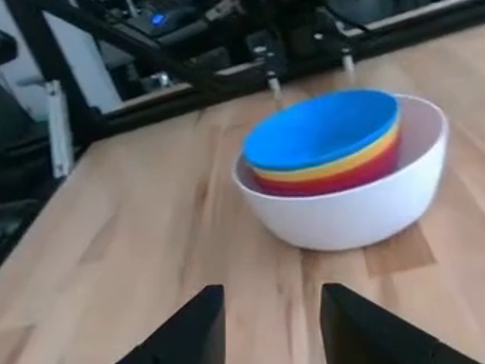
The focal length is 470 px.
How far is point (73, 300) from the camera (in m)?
0.408
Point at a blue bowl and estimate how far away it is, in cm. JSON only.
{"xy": [331, 125], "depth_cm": 40.9}
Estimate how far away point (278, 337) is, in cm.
29.8
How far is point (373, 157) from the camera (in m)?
0.318
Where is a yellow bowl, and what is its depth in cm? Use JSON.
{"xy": [324, 171], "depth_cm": 31.8}
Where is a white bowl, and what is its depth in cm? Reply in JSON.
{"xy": [340, 220], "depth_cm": 31.2}
